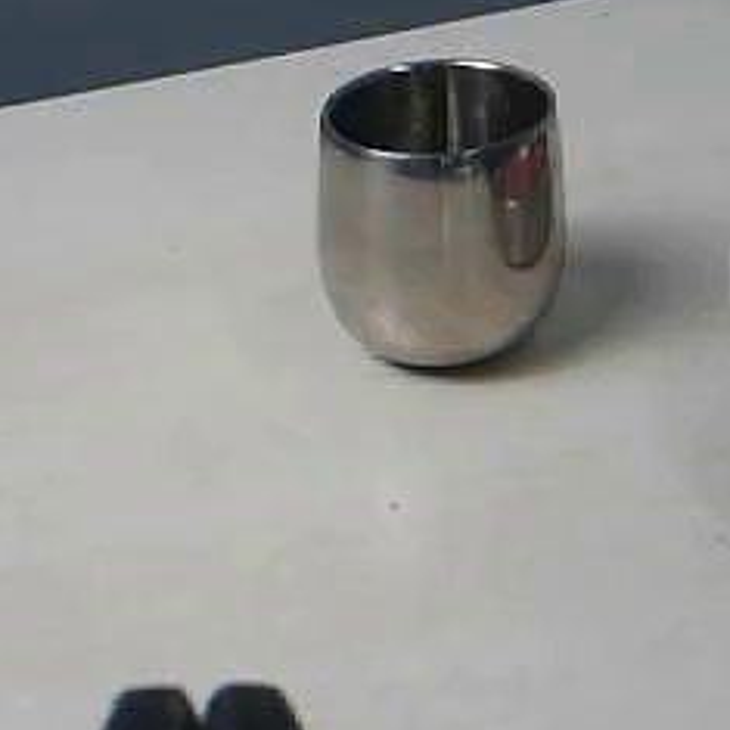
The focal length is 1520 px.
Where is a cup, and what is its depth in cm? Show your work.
Pixel: (439, 153)
Opposite edges: (317, 222), (562, 205)
Apparent size = √((562 − 317)² + (222 − 205)²) = 246 px
Real size ≈ 7.4 cm
Distance = focal length × real size ÷ apparent size = 1520 × 7.4 ÷ 246 = 45.7 cm
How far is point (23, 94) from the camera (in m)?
0.930
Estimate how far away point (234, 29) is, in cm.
92.7
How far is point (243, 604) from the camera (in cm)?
41.1
